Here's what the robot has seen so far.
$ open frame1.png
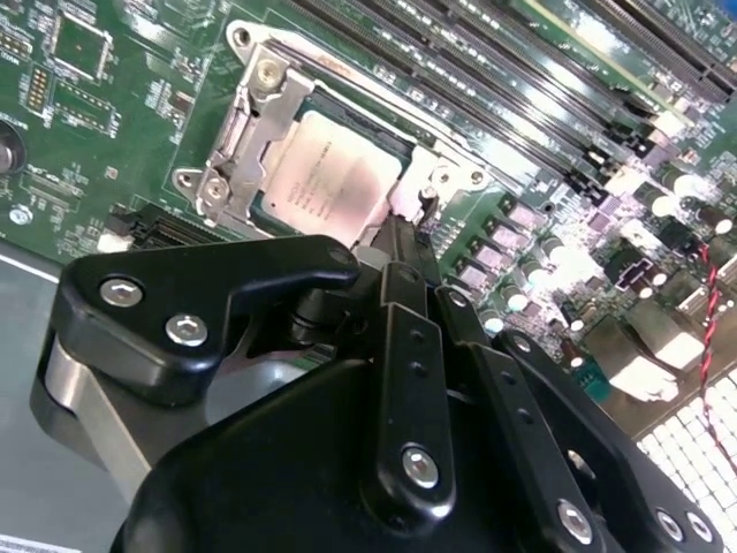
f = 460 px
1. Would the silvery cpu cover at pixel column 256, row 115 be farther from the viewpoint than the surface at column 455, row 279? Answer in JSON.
{"estimate": false}
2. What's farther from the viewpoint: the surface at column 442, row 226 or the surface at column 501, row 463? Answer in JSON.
{"estimate": "surface at column 442, row 226"}
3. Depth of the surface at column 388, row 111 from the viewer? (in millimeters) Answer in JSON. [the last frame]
{"estimate_mm": 156}
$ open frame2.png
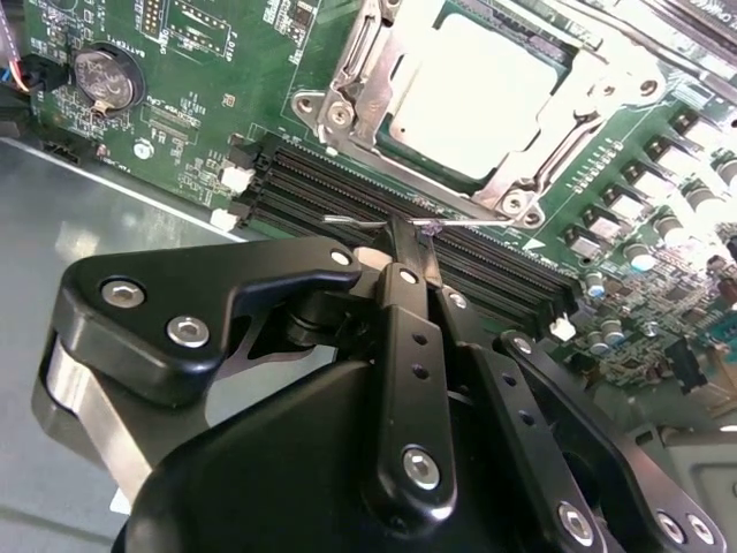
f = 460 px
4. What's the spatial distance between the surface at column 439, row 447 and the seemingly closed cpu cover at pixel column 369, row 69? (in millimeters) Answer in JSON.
{"estimate_mm": 116}
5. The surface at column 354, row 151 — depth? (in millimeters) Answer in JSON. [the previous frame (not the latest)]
{"estimate_mm": 158}
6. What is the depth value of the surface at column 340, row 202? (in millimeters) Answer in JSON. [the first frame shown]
{"estimate_mm": 167}
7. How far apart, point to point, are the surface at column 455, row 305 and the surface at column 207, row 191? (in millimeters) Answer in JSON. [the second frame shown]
{"estimate_mm": 119}
